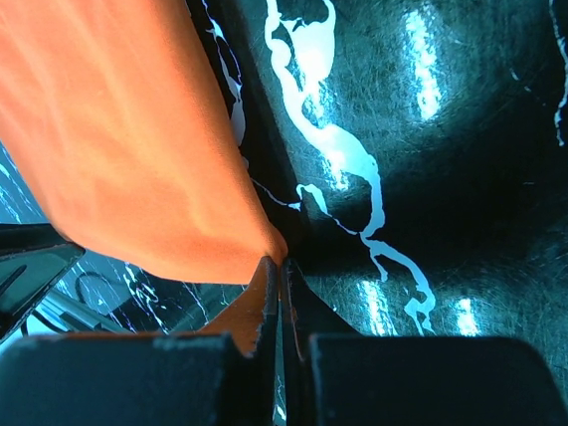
Of the point at (x=510, y=221) and the point at (x=88, y=86), the lower depth value goes to the point at (x=510, y=221).
From the camera's viewpoint, the farther of the point at (x=485, y=231) and the point at (x=314, y=197) is the point at (x=314, y=197).
The point at (x=567, y=363) lies at roughly 9.7 cm from the camera.
From where the picture was taken, the point at (x=527, y=325) is about 9.8 cm away.
The segment joining the point at (x=314, y=197) and the point at (x=88, y=86) has a length of 10.4 cm.
Relative to the camera, the point at (x=566, y=316) sits at a depth of 9.1 cm.
